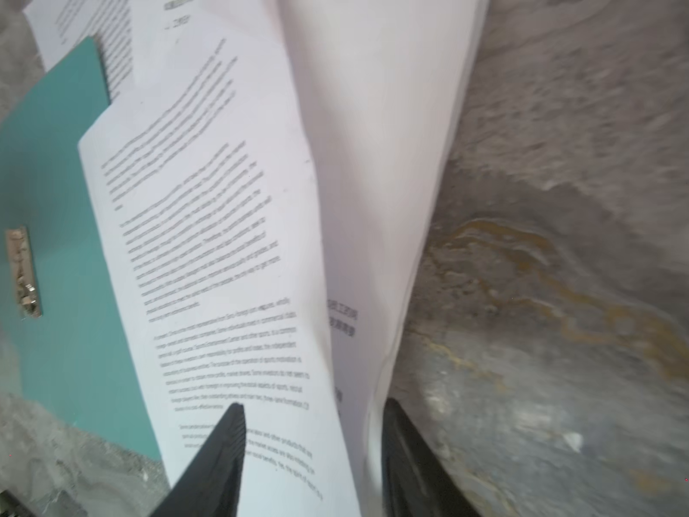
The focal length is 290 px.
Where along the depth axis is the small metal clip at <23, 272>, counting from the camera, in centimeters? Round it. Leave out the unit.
28

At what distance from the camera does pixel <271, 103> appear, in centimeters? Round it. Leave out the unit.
13

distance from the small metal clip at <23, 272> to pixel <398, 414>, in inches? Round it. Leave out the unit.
17

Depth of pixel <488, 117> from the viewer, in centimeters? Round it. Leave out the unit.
11

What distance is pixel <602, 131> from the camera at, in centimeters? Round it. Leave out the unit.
10

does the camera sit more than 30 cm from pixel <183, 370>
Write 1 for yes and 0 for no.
0

